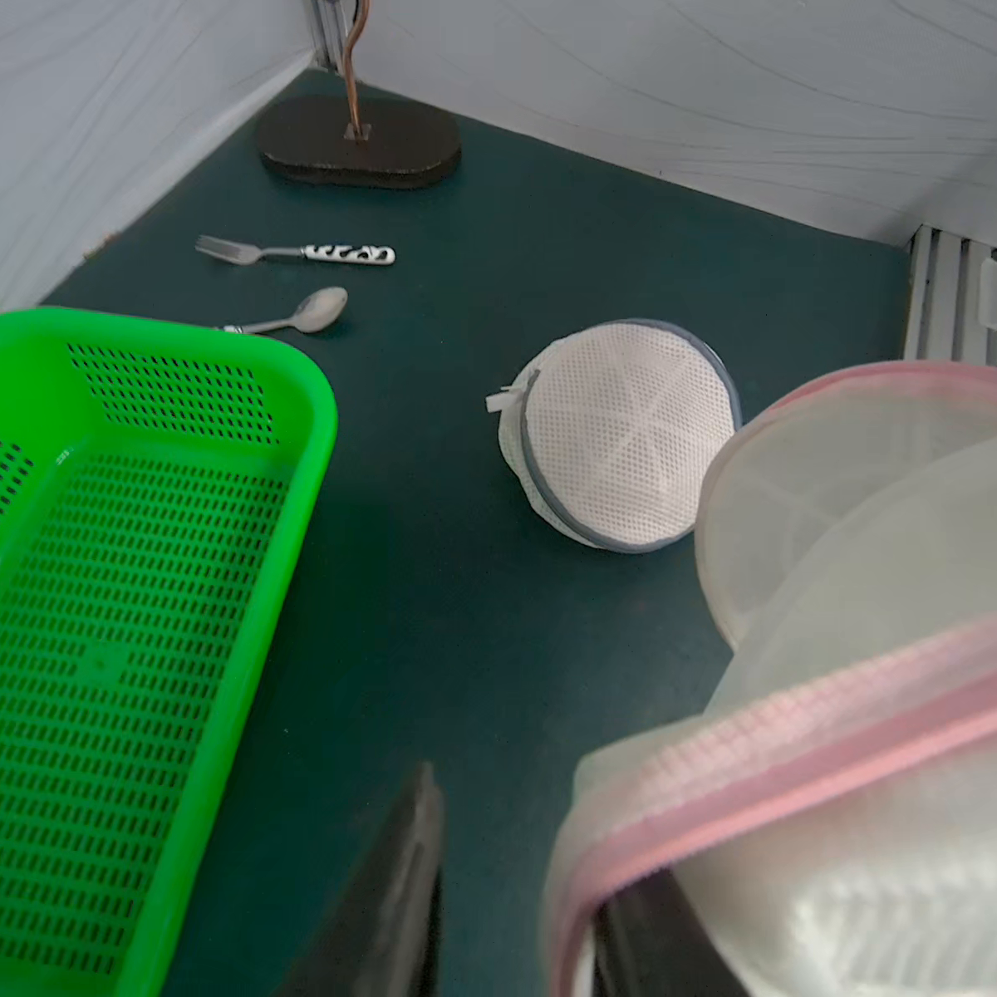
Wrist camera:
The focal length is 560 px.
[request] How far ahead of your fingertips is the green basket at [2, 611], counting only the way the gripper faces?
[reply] ~225 millimetres
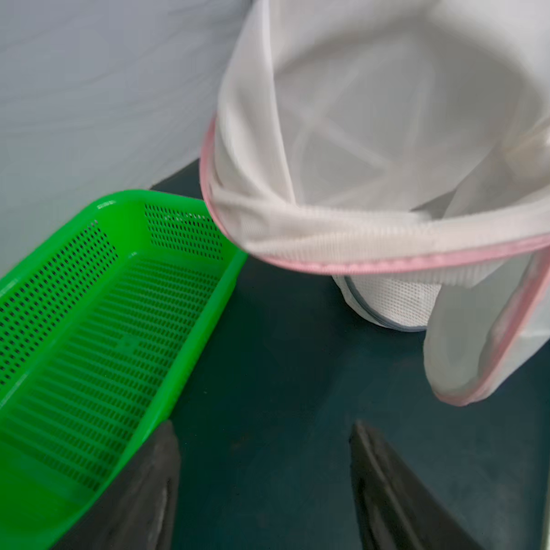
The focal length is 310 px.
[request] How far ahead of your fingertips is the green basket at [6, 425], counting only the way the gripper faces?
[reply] ~168 millimetres
